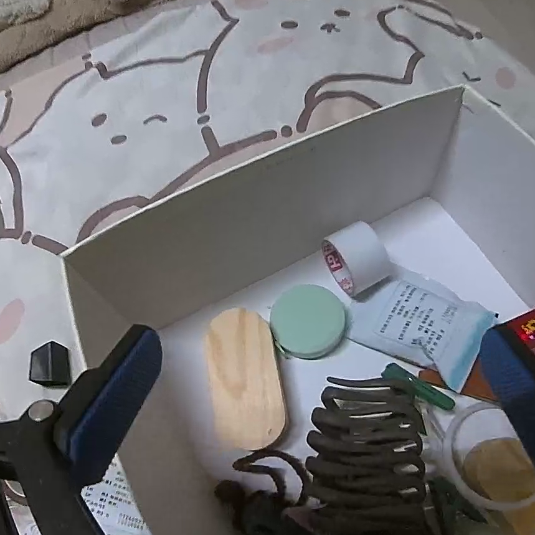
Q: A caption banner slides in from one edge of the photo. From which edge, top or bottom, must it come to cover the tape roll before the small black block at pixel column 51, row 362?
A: Top.
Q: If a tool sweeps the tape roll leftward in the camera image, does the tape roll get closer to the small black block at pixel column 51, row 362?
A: Yes.
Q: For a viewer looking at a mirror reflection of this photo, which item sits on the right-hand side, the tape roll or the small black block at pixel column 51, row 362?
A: The small black block.
